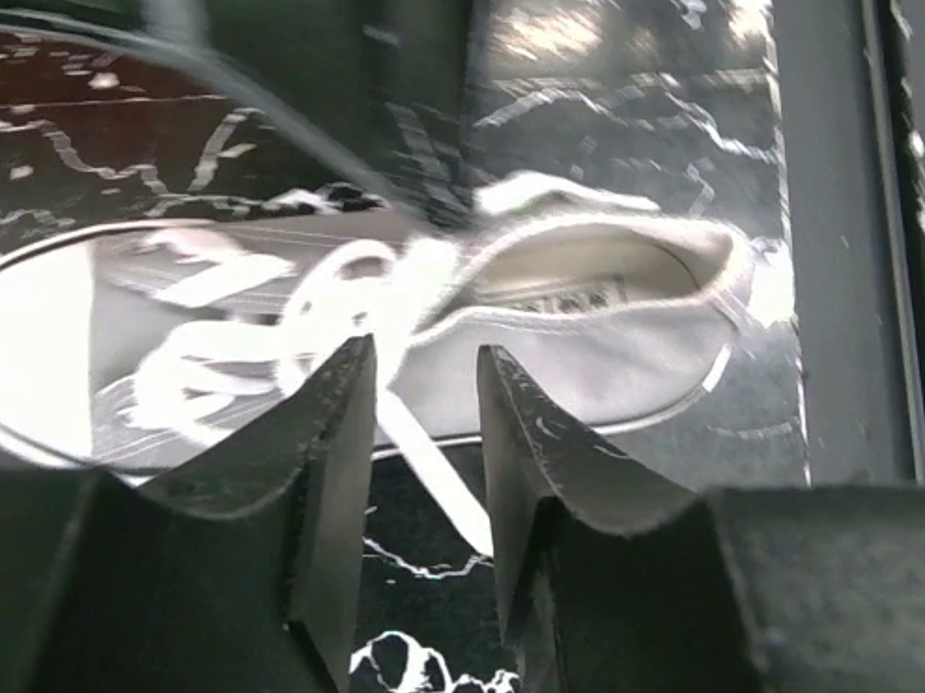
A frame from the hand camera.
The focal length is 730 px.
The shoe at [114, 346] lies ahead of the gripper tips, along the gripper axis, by 0.044 m.
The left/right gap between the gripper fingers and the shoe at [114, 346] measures 0.098 m to the left.
